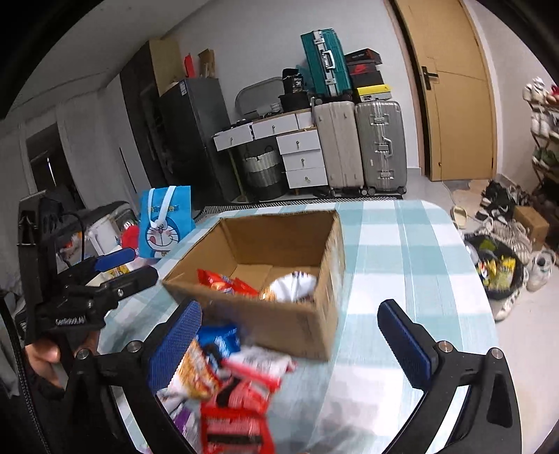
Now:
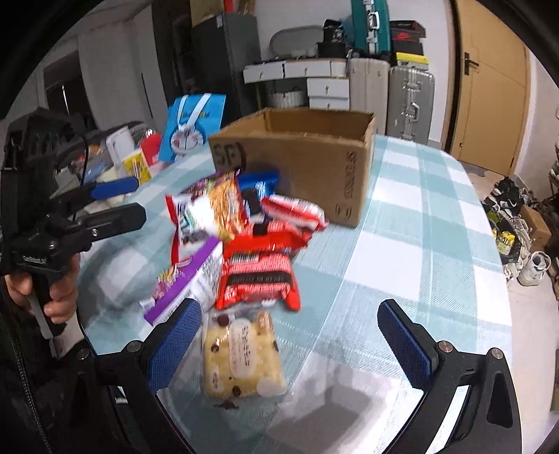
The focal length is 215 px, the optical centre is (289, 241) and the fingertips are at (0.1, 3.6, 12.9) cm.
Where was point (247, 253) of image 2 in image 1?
[219, 414]
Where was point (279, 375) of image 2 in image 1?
out of view
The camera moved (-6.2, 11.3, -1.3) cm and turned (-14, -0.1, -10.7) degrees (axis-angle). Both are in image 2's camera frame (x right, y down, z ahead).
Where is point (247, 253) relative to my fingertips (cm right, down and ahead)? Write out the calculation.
In image 1: (219, 414)
Lens distortion: too large to triangulate
Estimated depth ≈ 21.9 cm
Right of the camera = (x - centre x) * depth / focal length = (247 - 289) * 21.9 / 215 = -4.3 cm
Down from the camera = (y - centre y) * depth / focal length = (253 - 241) * 21.9 / 215 = 1.2 cm
From the fingertips = (right, down, depth) - fingertips = (-4.3, 1.2, 21.9) - (0.1, 3.6, 12.9) = (-4.4, -2.4, 9.0) cm
If I closed now, would that point be between the fingertips? no
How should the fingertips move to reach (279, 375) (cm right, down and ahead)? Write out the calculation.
In image 1: out of view, so can't triangulate
Estimated depth ≈ 14.4 cm
Right of the camera ≈ -0.8 cm
Down from the camera ≈ 10.5 cm
From the fingertips = (right, down, depth) - fingertips = (-0.8, 10.5, 14.4) - (0.1, 3.6, 12.9) = (-0.9, 6.9, 1.5) cm
If I closed now, would that point be between the fingertips? no
